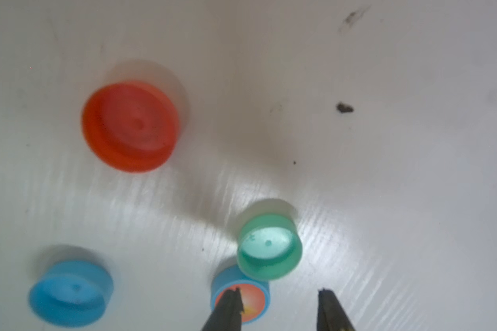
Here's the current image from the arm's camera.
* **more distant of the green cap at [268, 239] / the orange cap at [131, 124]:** The green cap
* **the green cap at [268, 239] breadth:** 26 mm
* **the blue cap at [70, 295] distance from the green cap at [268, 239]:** 82 mm
